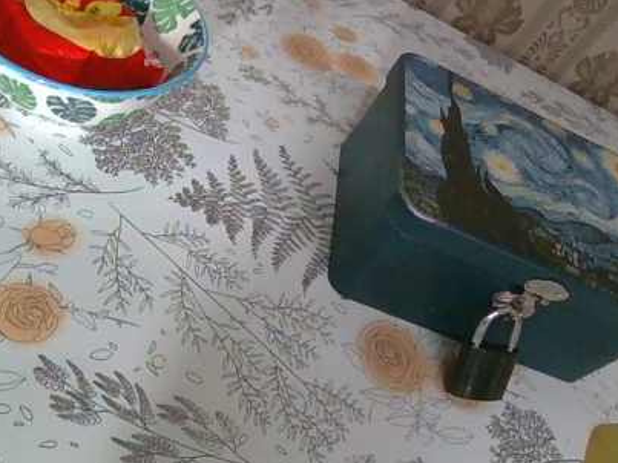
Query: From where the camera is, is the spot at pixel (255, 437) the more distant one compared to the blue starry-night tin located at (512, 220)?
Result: no
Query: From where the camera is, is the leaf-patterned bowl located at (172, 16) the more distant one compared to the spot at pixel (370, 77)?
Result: no
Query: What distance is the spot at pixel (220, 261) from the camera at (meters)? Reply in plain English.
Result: 0.292 metres or so.
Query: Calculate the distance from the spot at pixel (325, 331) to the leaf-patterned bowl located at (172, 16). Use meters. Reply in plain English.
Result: The distance is about 0.184 metres.
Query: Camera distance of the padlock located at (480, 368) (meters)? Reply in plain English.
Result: Depth: 0.298 metres.
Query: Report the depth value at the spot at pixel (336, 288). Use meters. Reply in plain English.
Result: Depth: 0.314 metres.
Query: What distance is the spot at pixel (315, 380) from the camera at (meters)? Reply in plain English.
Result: Around 0.277 metres.
